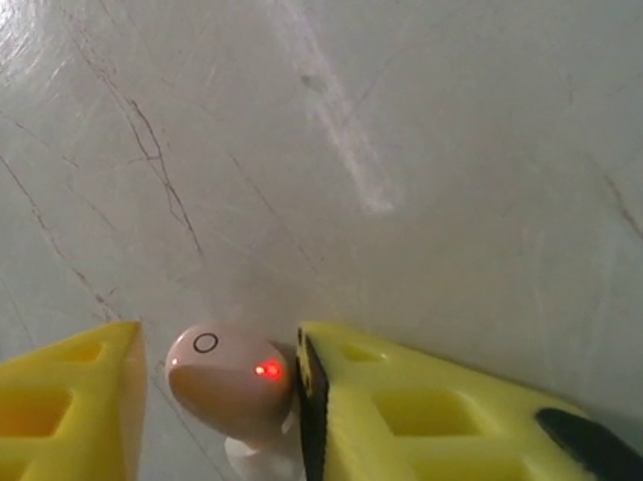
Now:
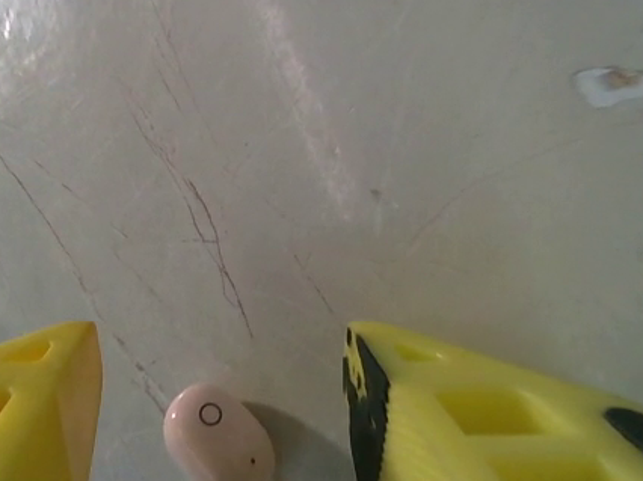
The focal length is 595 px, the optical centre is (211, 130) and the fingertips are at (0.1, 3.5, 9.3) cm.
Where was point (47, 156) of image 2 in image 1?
[2, 98]
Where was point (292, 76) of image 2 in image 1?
out of view
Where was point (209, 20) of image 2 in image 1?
out of view
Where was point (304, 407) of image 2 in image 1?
[252, 317]
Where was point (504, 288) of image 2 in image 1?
[437, 160]
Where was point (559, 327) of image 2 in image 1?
[495, 193]
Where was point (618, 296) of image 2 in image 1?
[551, 148]
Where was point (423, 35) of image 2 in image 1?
out of view
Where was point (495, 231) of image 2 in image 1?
[424, 100]
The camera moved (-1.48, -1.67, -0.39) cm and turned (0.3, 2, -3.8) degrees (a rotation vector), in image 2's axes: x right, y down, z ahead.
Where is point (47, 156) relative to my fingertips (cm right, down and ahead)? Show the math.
Match in image 1: (2, 98)
Lens distortion: small
Without the rotation = (2, 98) rotated by (-0.3, -2, 3.8) degrees = (-19, 86)
Shift in y = 86 − 156 = -70 px
Pixels from centre = 86 − 130 = -44 px
Depth = (focal length × move down − pixels from centre × move ahead) ÷ shift = (595 × (-1.67) − (-44) × (-0.39)) ÷ (-70) = (-993.65 − 17.16) ÷ (-70) = -1010.81 ÷ (-70) = 14.4 cm
Right of the camera = (x − centre x) × depth ÷ focal length = (47 − 211) × 14.4 ÷ 595 = -4.0 cm
Down from the camera = (y − centre y) × depth ÷ focal length = (156 − 130) × 14.4 ÷ 595 = 0.6 cm
Offset = (right, down, depth) − fingertips = (-4.0, 0.6, 14.4) − (0.1, 3.5, 9.3) = (-4.1, -2.9, 5.1) cm
Between the fingers? no
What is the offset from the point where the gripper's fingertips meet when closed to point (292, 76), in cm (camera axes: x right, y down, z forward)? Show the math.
Match in image 1: out of view, so can't triangulate
Depth by eye ≈ 10.4 cm
Right of the camera = (x − centre x) × depth ÷ focal length = (292 − 211) × 10.4 ÷ 595 = 1.4 cm
Down from the camera = (y − centre y) × depth ÷ focal length = (76 − 130) × 10.4 ÷ 595 = -0.9 cm
Offset = (right, down, depth) − fingertips = (1.4, -0.9, 10.4) − (0.1, 3.5, 9.3) = (1.3, -4.4, 1.1) cm
Between the fingers? no
